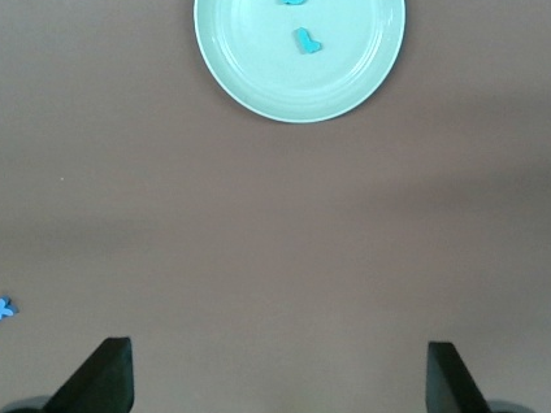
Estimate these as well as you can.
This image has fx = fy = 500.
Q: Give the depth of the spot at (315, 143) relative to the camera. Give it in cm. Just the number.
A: 53
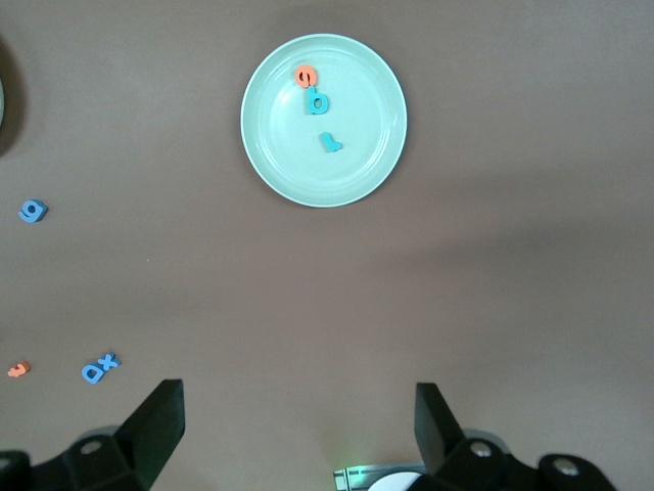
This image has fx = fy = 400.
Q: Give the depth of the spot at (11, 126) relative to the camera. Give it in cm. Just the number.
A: 50
